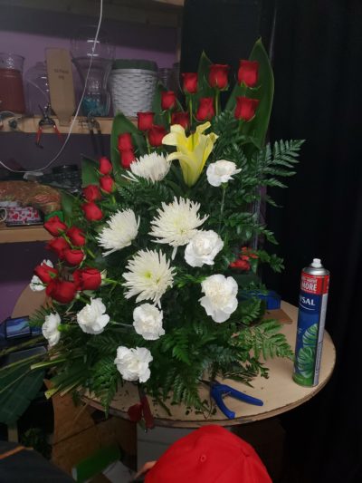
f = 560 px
Give the range difference of the wicker basket at pixel <133, 86> relative to the aerosol spray can at pixel <310, 323>. [m]
Roughly 0.65 metres farther from the camera.
Tell me how far into the scene the flower arrangement sits, measured from the camera. [m]
Maybe 1.08 metres.
Tell me the distance between the camera and the red baseball cap at pixel <209, 459>. [m]
Depth: 0.91 metres.
Which object lies further away from the lens, the spot at pixel <221, 141> or the spot at pixel <306, 114>?
The spot at pixel <306, 114>, I'd say.
Next: the spot at pixel <353, 281> or the spot at pixel <32, 16>, which is closer to the camera?
Pretty sure it's the spot at pixel <353, 281>.
